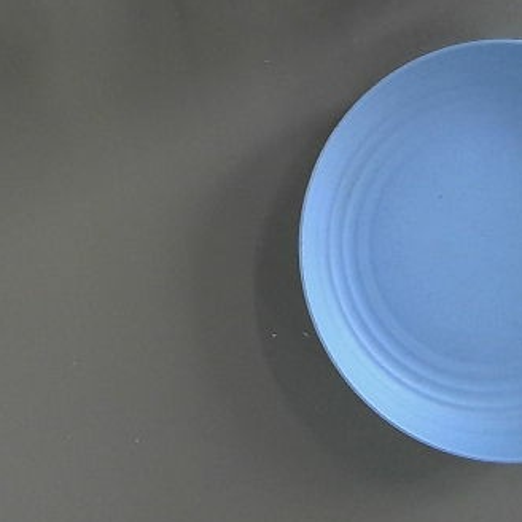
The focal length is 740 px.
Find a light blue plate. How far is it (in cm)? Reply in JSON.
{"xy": [502, 250], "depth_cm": 42.1}
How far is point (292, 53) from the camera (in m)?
0.423
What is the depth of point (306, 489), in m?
0.414
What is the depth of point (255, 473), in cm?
41.3
